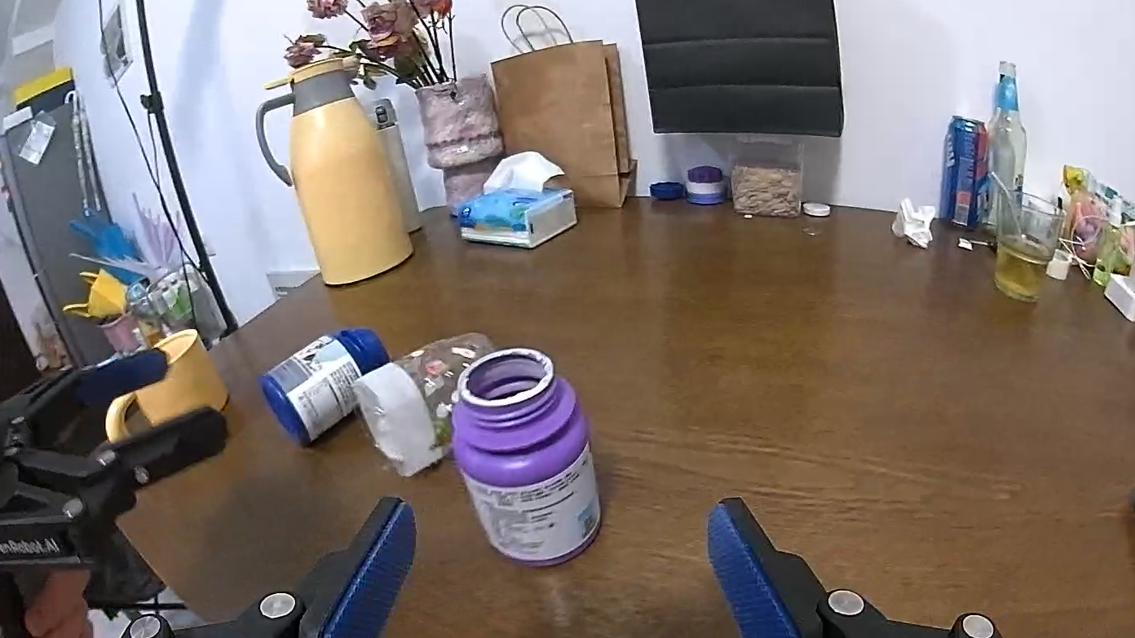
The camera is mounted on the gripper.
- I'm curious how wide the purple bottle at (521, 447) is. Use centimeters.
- 6 centimeters
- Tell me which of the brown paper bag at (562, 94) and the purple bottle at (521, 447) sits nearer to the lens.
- the purple bottle
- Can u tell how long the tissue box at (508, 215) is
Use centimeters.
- 16 centimeters
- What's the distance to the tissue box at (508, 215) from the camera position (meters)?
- 0.61 meters
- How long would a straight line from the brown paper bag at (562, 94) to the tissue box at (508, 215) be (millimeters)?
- 239 millimeters
